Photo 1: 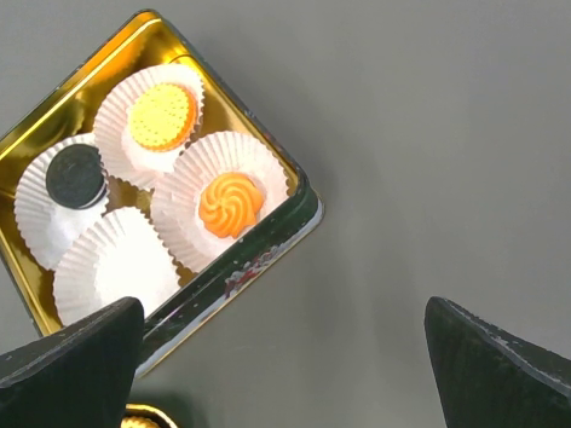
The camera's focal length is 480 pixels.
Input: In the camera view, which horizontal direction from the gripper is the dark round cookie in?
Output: left
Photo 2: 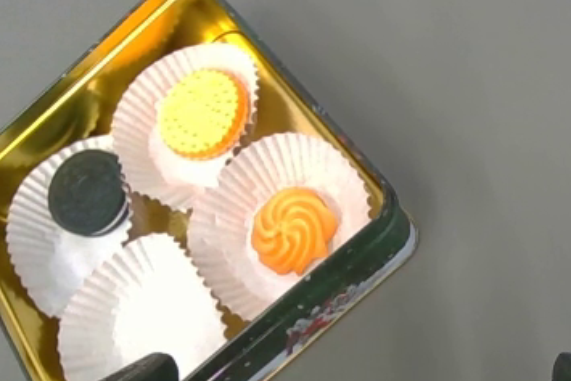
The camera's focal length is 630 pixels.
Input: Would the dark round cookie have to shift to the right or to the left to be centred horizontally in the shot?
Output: right
